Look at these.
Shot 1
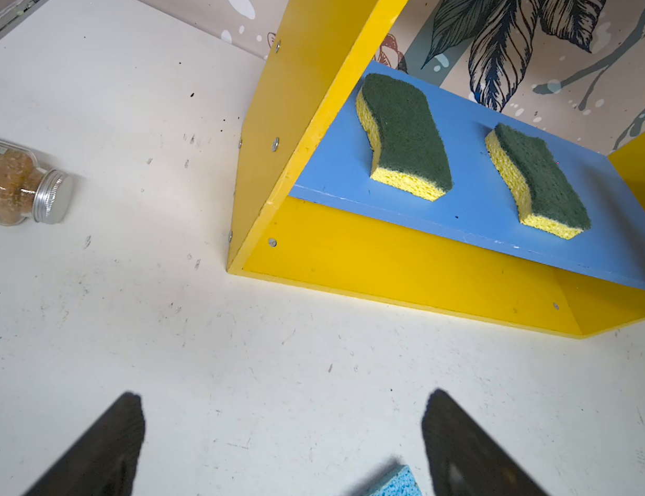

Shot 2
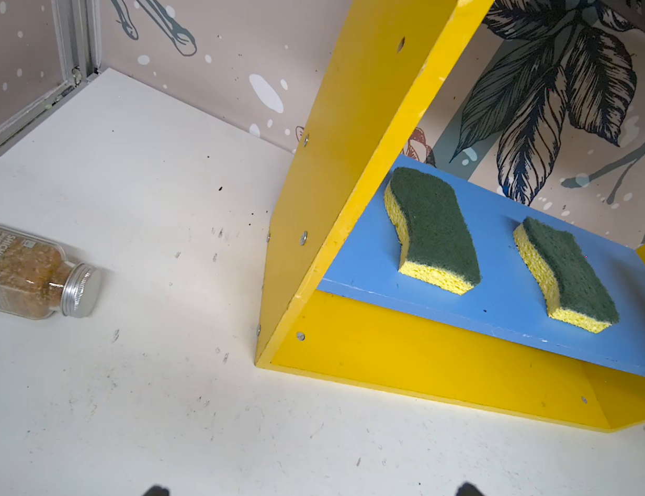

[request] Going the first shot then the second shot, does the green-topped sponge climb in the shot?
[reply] no
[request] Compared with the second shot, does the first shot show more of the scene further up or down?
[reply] down
